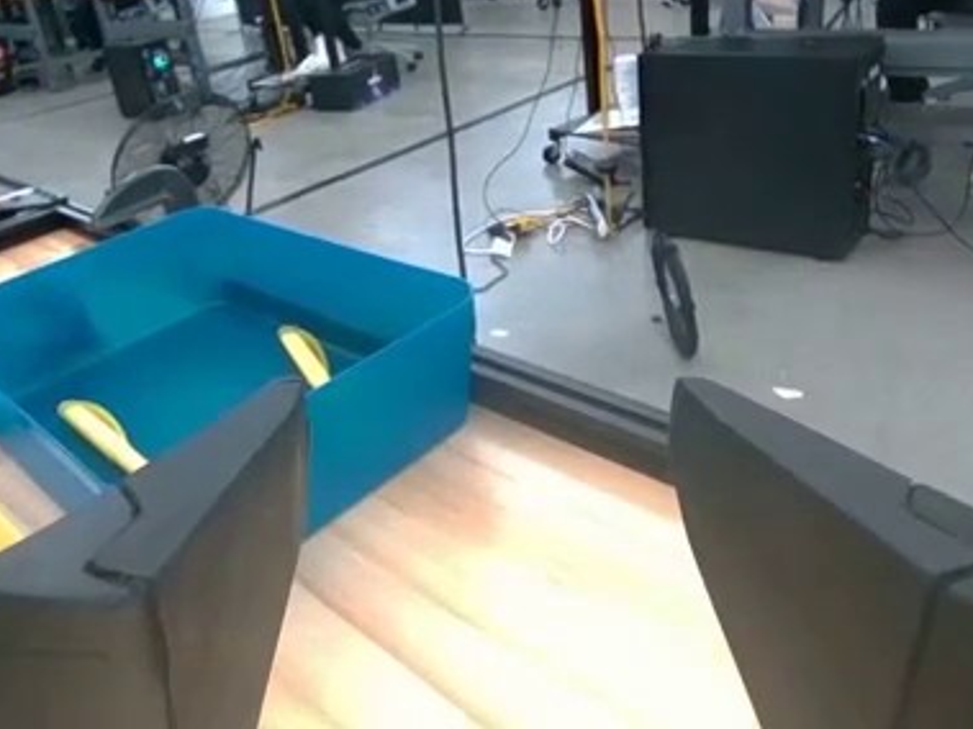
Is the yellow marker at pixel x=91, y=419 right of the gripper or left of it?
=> left
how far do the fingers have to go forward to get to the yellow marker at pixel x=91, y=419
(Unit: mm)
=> 276
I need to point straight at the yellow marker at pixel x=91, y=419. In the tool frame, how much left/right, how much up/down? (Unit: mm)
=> left 177, then down 164
